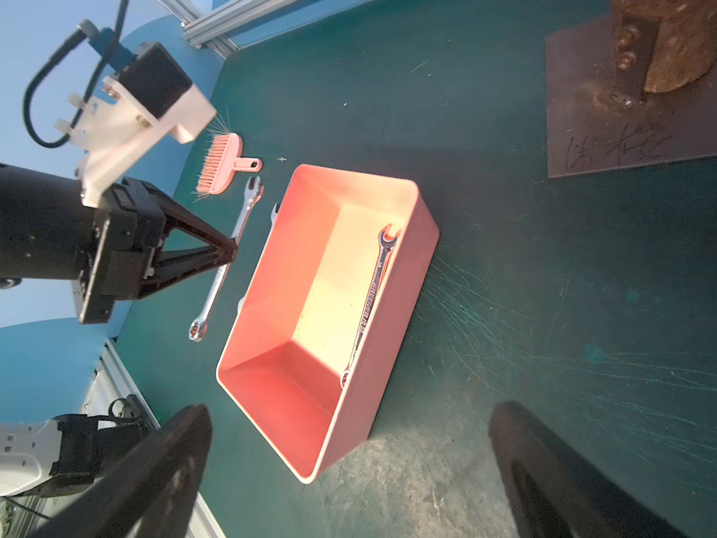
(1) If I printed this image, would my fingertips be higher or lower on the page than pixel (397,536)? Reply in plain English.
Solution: In the image, the fingertips appear higher than pixel (397,536).
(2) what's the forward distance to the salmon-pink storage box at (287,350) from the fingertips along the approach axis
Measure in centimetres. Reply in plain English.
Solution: 22.5 cm more.
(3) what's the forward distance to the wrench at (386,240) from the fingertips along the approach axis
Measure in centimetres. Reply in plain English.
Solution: 24.6 cm more.
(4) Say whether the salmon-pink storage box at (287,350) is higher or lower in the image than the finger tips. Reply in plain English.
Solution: The salmon-pink storage box at (287,350) is higher in the image.
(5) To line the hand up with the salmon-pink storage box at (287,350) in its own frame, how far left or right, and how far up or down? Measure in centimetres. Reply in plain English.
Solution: Move the gripper 6.8 cm to the left and 17.2 cm down.
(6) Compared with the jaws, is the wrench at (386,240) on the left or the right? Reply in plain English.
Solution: right
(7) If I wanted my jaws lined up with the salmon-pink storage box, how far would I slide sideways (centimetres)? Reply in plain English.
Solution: Approximately 6.8 cm to the left.
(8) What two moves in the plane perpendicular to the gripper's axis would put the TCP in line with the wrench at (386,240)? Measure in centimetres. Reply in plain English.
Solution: The sideways and vertical offset from the gripper's axis to the wrench at (386,240) is 4.8 cm to the right and 4.2 cm down.
